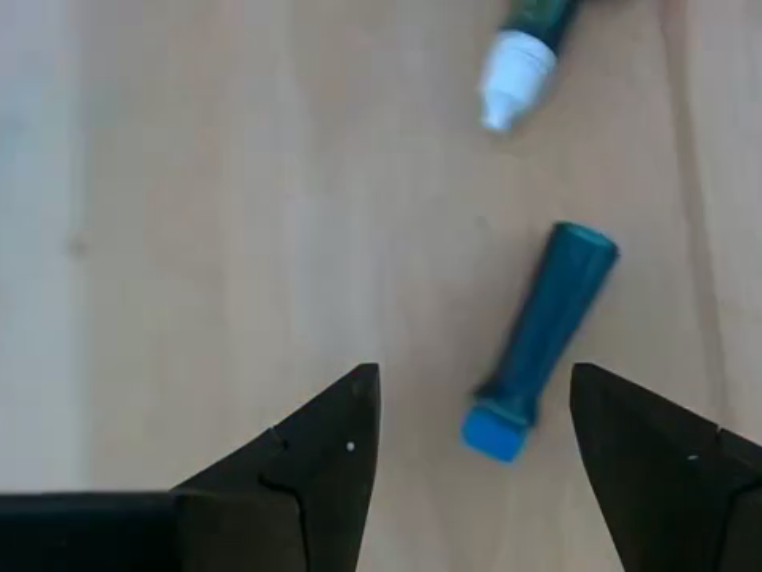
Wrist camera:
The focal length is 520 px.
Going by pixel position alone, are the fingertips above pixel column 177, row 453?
yes
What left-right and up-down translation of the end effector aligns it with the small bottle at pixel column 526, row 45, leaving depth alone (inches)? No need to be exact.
1 right, 3 up
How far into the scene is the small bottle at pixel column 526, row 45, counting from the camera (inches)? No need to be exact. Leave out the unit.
6
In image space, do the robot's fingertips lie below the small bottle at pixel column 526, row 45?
yes
